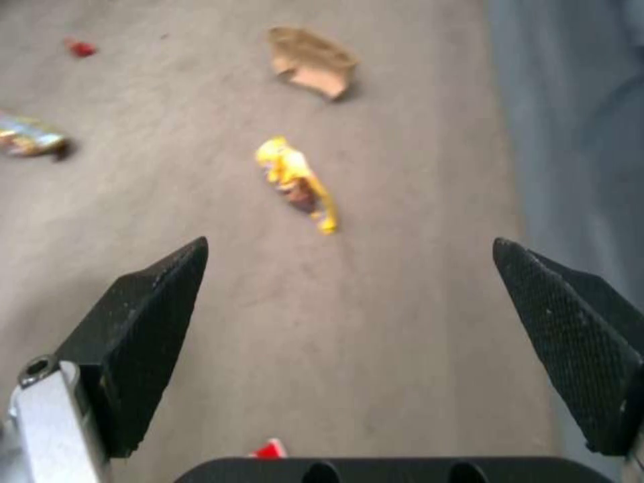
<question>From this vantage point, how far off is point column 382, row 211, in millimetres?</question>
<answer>Looks like 597 mm.</answer>
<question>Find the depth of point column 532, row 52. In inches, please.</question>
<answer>Around 25.2 in.</answer>
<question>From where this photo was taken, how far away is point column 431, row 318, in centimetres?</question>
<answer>I'd say 51.3 cm.</answer>
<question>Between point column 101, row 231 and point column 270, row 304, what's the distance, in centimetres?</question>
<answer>roughly 33.2 cm</answer>
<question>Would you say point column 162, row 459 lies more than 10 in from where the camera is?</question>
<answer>Yes.</answer>
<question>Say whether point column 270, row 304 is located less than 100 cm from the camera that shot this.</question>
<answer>Yes.</answer>
